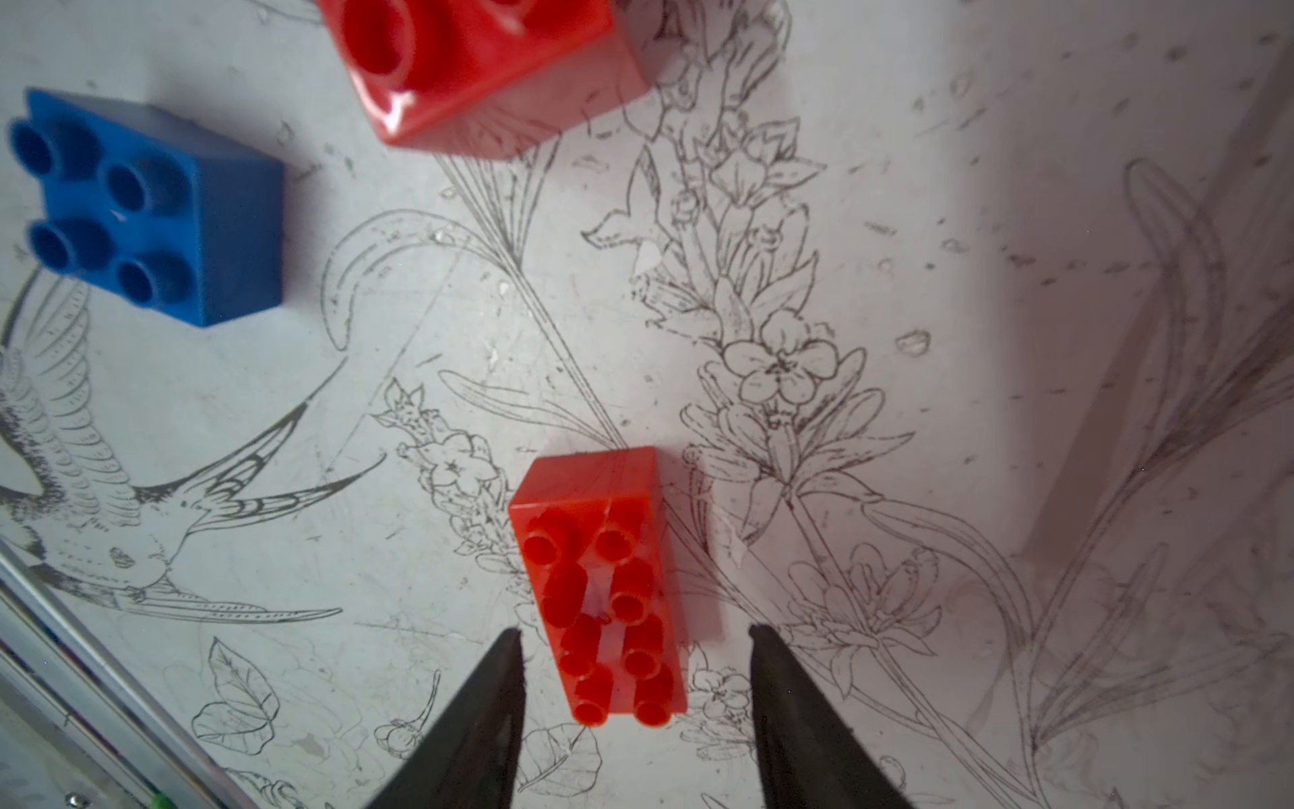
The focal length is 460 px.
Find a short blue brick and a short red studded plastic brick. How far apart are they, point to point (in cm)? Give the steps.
Short blue brick: at (164, 200), depth ≈ 8.0 cm
Short red studded plastic brick: at (586, 503), depth ≈ 9.8 cm
Offset in the image plane ≈ 9.1 cm
Depth offset = 9.8 − 8.0 = 1.8 cm
Distance = √(offset in the image plane² + depth offset²) = √(9.1² + 1.8²) = 9.3 cm
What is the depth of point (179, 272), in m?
0.087
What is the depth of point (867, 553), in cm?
11.5
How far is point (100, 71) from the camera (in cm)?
9.4
